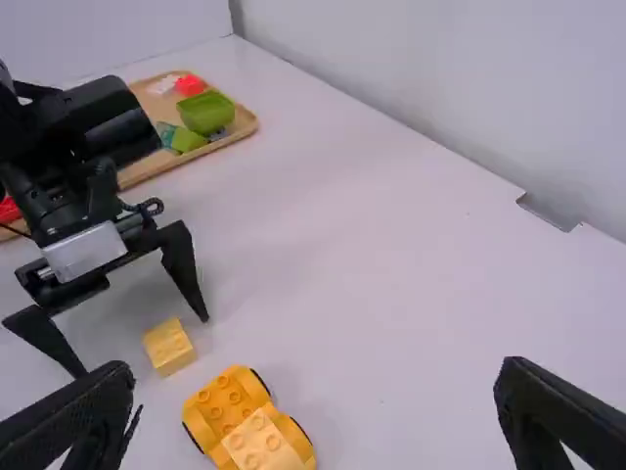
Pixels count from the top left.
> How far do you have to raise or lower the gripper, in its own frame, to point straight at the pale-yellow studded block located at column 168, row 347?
13.8 cm down
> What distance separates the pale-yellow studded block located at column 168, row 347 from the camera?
30.6 cm
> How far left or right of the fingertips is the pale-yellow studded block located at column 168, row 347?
11.8 cm to the left
